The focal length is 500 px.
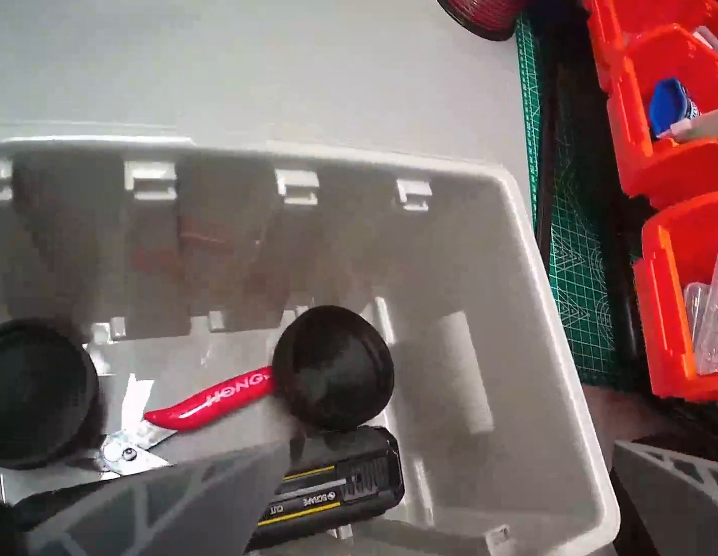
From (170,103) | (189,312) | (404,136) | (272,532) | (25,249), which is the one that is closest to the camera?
(25,249)

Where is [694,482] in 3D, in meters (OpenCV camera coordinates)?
(0.057, 0.035, 0.072)

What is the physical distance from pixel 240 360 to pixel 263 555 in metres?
0.093

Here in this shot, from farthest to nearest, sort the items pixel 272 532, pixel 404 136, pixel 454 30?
pixel 454 30, pixel 404 136, pixel 272 532

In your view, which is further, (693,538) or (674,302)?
(674,302)

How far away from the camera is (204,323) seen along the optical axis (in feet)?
0.835

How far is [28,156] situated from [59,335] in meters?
0.085

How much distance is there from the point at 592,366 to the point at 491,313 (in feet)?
0.637

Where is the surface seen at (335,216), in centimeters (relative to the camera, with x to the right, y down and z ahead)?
(-1.0, -2.4, 19.2)

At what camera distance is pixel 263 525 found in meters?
0.188

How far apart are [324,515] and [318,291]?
0.333ft

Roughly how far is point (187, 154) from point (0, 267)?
0.266 ft

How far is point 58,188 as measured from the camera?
149mm

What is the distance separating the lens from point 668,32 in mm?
282

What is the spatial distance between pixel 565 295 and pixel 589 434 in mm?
216

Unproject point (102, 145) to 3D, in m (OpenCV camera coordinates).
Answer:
(-0.072, -0.037, 0.142)

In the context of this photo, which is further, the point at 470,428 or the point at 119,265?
the point at 470,428

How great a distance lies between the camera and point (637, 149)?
276 millimetres

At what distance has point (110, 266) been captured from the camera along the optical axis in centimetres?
18.8

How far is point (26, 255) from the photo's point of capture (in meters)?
0.168

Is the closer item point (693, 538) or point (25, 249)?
point (693, 538)

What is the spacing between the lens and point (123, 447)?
21.6 cm

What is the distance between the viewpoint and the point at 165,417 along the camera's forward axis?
0.733 ft
